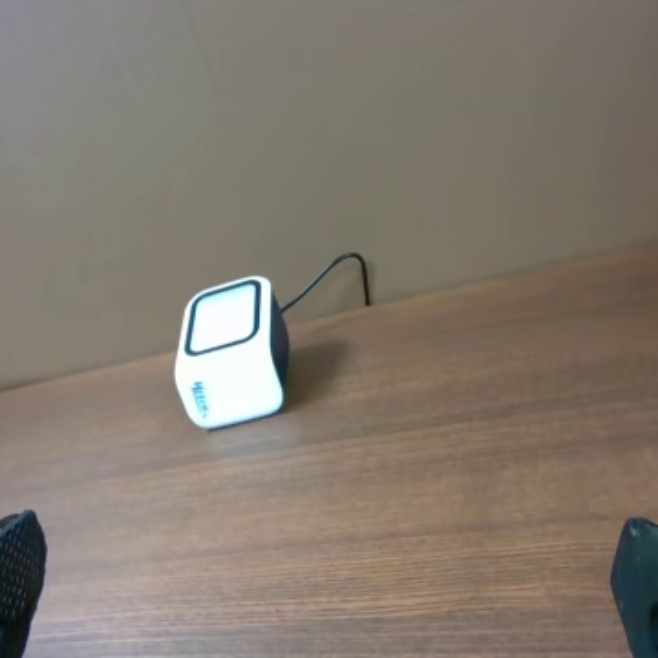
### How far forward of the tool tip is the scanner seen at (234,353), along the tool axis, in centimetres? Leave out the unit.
36.3

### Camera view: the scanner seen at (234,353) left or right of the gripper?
left

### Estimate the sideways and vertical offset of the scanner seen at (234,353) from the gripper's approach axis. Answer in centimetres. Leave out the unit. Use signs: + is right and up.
[-8.0, -15.2]

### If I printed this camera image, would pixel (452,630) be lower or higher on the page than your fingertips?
lower

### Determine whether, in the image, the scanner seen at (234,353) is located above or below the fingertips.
above

